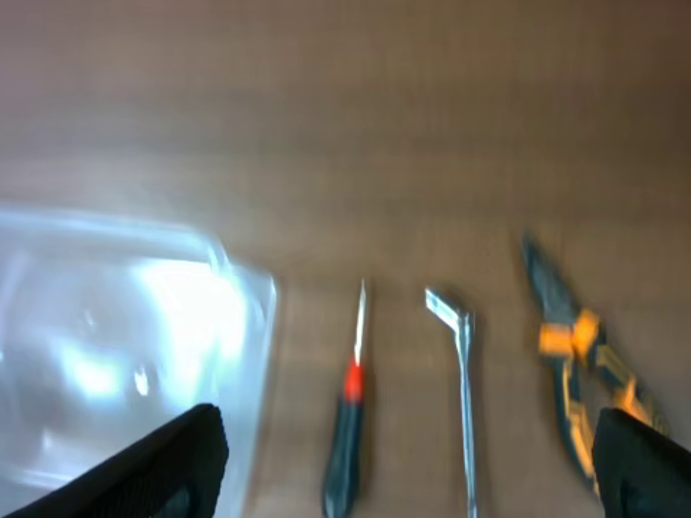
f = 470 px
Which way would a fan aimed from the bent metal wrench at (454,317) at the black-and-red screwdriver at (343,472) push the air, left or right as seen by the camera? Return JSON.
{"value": "left"}
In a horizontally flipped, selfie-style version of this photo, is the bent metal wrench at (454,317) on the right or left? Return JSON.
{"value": "left"}
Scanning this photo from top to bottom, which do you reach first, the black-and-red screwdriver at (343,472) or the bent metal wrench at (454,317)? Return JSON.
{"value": "the bent metal wrench"}
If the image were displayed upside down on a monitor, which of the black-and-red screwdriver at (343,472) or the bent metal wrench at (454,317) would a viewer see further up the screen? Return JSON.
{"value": "the black-and-red screwdriver"}
